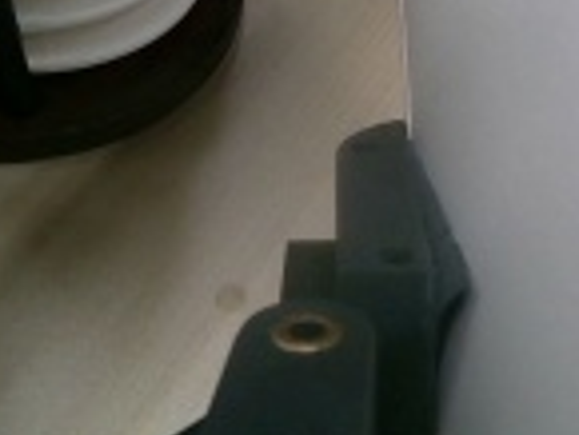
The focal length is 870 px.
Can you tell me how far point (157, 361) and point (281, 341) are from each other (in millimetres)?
107

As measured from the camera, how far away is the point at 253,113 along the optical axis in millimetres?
206

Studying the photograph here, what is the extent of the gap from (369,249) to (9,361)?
0.111 metres

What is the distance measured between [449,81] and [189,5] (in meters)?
0.110

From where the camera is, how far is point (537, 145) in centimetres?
8.0

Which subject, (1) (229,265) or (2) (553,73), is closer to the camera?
(2) (553,73)

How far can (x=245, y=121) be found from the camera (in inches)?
8.07

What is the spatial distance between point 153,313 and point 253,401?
0.382ft

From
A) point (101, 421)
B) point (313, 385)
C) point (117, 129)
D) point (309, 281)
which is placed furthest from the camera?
point (117, 129)

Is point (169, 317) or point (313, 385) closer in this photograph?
point (313, 385)

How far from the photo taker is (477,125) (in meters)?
0.089

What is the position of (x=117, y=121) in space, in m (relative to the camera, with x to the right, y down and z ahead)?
(-0.037, -0.021, 0.192)

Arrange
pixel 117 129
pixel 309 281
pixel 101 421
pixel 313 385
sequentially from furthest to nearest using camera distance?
pixel 117 129 → pixel 101 421 → pixel 309 281 → pixel 313 385

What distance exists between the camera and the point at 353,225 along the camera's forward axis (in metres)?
0.087

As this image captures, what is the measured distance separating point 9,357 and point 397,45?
0.390ft

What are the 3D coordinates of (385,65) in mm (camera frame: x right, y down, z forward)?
(25, -39, 218)

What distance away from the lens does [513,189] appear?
80mm

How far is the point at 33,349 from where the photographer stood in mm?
174

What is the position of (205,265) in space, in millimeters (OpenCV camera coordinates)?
(-17, 10, 187)

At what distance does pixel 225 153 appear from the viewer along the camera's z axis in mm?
200

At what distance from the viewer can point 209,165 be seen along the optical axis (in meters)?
0.198

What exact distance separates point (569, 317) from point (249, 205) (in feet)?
0.425
